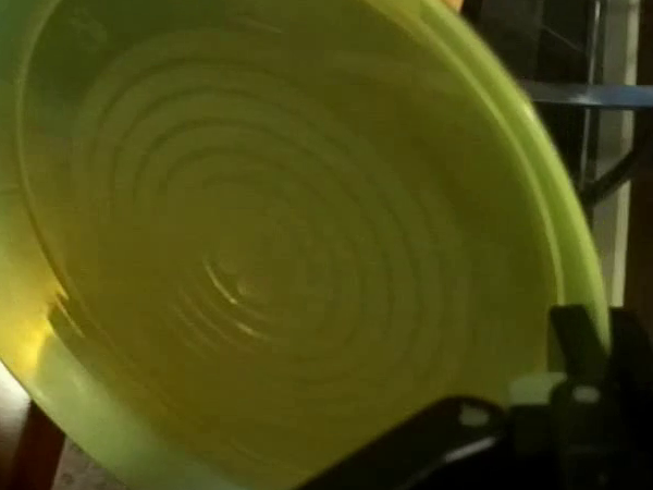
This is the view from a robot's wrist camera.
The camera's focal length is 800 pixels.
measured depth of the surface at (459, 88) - 16 cm
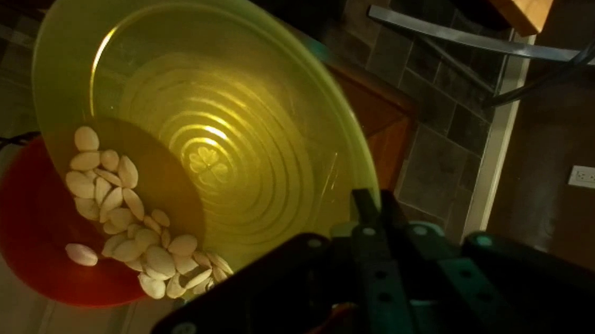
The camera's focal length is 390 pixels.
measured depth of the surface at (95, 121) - 21 cm
